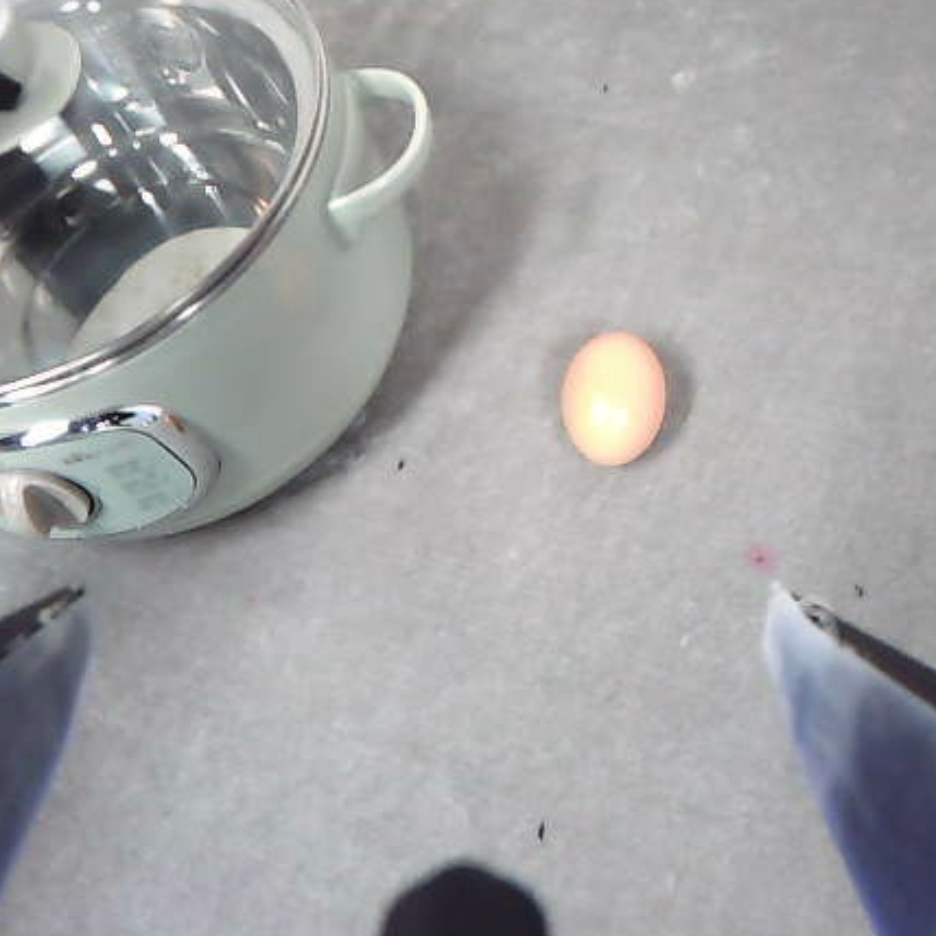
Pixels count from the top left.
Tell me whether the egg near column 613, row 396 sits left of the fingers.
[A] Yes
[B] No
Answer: B
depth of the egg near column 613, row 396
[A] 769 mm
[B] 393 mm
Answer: B
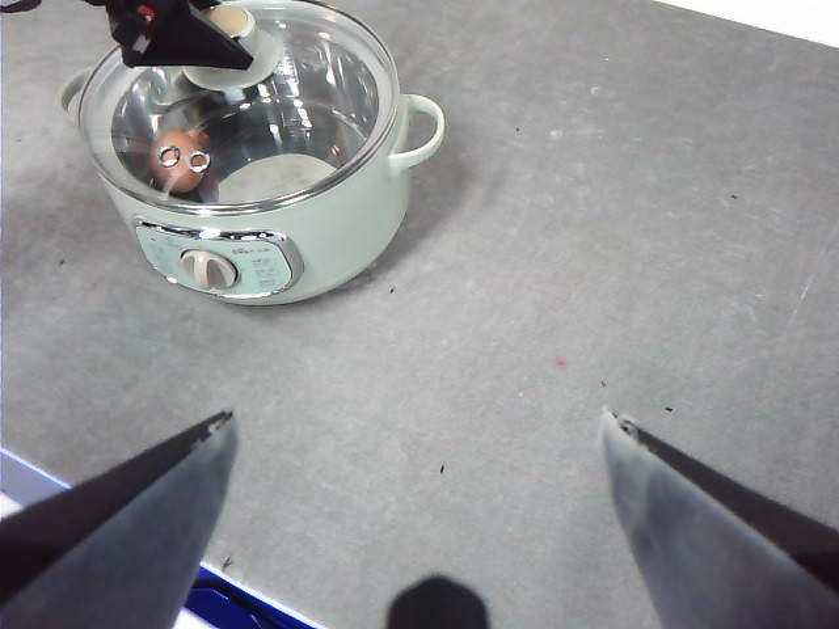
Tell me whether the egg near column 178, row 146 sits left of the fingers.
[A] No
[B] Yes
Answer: B
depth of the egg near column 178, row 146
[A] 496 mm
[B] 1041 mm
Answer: A
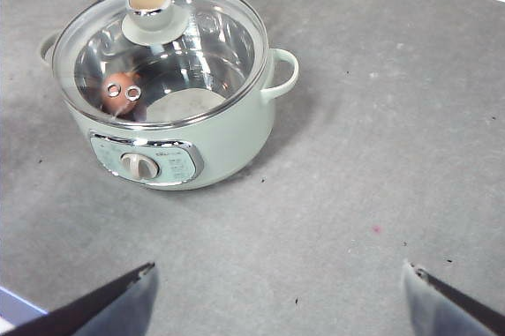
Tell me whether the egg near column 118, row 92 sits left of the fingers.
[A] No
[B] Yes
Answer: B
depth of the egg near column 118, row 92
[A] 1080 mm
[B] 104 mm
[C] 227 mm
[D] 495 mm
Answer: D
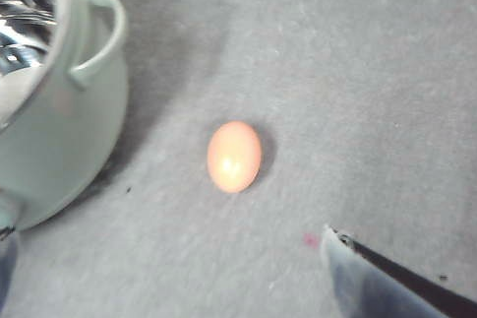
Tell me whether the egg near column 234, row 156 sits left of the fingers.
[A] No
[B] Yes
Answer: A
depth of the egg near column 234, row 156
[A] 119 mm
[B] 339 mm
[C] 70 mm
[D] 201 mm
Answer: B
